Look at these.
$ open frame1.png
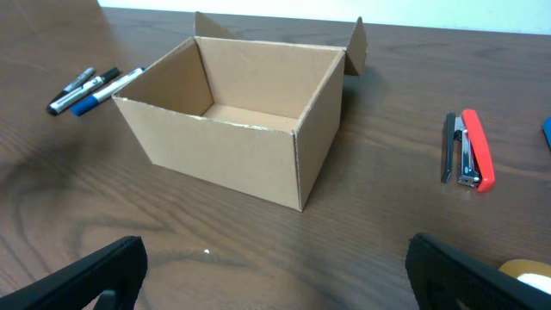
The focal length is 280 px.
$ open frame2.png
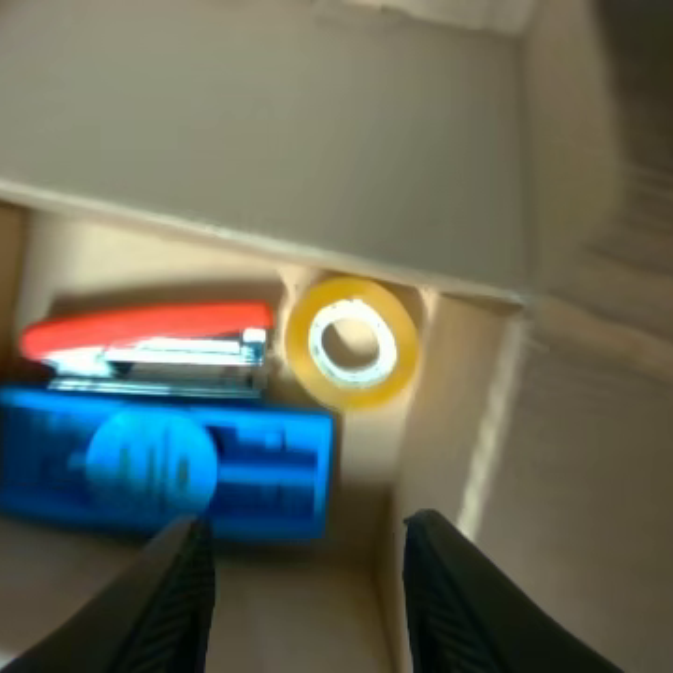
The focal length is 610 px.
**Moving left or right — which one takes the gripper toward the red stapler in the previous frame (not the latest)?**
right

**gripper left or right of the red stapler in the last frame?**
right

